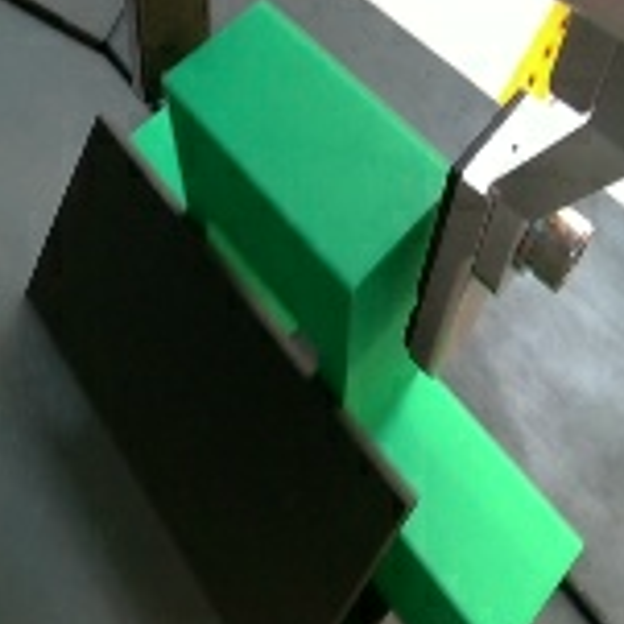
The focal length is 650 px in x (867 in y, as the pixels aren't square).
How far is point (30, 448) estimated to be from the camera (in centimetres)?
14.9

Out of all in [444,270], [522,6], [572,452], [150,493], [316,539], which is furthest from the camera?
[522,6]

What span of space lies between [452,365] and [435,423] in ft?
0.741

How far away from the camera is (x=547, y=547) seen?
156 mm

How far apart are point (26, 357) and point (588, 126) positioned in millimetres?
144

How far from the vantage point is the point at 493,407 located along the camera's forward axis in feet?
1.242

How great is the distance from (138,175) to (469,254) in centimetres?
9.9

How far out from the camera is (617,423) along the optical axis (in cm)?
37.9

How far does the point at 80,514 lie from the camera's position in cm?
14.5

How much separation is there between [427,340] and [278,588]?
57mm

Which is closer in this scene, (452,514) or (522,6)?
(452,514)

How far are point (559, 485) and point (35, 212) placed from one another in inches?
11.18

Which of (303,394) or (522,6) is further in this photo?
(522,6)

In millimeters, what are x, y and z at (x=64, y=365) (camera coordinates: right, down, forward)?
(-72, 12, 181)

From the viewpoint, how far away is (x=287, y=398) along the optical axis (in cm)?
14.9

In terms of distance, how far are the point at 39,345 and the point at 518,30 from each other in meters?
0.955

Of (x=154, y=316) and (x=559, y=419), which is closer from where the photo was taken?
(x=154, y=316)

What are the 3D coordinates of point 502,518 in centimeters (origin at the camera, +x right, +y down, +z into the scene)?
(4.5, 3.7, 15.9)

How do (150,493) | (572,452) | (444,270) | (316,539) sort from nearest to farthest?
(444,270), (316,539), (150,493), (572,452)

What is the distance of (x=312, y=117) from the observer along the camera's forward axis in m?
0.138

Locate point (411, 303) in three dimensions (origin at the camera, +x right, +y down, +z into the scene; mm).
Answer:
(21, -1, 144)

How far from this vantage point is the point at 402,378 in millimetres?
167

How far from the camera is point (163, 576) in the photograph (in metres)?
0.150
